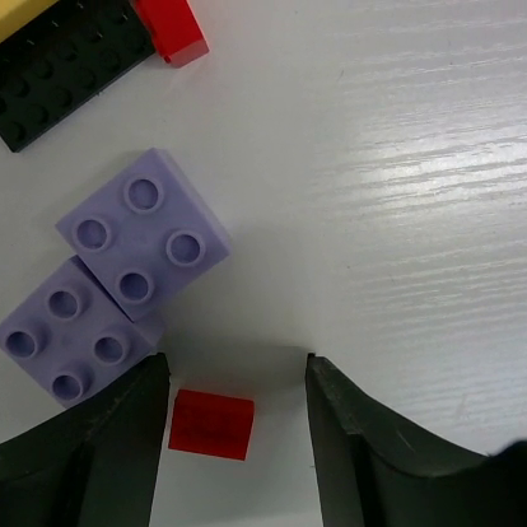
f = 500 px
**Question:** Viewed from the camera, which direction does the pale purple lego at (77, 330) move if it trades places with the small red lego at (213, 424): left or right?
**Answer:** right

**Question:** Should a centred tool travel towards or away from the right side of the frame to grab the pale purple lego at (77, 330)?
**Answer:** away from

